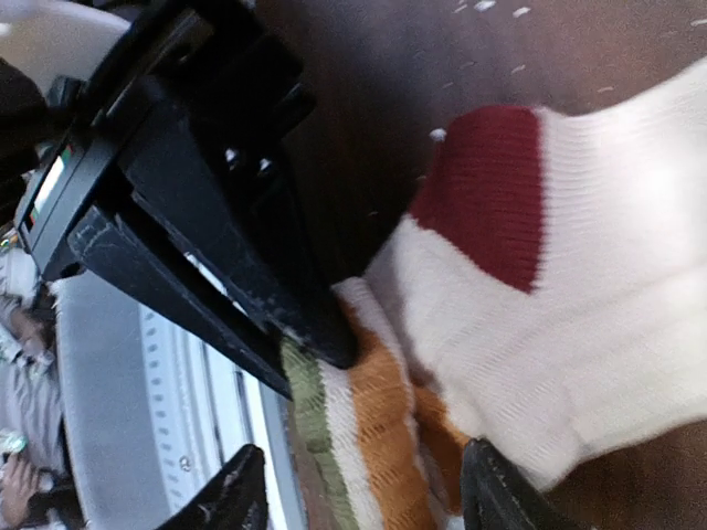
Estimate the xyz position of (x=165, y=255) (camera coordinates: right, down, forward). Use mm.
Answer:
(-49, -2, 86)

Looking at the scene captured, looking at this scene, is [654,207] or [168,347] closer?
[654,207]

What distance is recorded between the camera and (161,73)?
74 millimetres

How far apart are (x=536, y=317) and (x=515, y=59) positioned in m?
0.09

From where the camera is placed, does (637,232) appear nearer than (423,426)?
Yes

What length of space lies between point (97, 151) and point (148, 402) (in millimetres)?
215

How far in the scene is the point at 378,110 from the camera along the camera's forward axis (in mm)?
138

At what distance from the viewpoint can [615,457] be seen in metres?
0.08

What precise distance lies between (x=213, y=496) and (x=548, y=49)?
0.512 feet

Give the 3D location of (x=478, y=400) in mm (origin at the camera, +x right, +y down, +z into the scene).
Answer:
(32, 37, 92)

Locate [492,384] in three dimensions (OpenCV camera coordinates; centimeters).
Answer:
(3.5, 3.2, 9.2)

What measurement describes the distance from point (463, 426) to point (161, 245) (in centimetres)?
9.3

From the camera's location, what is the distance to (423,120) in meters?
0.13

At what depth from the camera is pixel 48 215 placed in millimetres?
82

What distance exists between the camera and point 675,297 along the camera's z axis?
0.07 meters

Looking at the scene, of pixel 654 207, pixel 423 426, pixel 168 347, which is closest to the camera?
pixel 654 207

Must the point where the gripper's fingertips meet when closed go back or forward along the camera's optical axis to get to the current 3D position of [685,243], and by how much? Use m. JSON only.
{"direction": "back", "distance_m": 0.022}

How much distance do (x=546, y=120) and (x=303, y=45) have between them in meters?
0.14

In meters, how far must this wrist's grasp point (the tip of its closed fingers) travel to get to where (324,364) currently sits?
0.03

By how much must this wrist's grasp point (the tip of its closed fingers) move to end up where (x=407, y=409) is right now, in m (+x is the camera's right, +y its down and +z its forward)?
(0.011, -0.015, 0.004)

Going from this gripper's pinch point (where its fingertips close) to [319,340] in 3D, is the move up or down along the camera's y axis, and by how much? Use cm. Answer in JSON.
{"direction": "up", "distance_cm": 3.5}

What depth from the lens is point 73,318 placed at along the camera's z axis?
1.316 feet

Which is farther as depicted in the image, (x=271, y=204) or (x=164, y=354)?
(x=164, y=354)

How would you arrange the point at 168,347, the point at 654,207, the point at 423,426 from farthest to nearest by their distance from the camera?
1. the point at 168,347
2. the point at 423,426
3. the point at 654,207

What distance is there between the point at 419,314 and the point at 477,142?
0.166 feet

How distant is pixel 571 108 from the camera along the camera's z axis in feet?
0.31

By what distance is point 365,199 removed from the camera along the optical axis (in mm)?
137
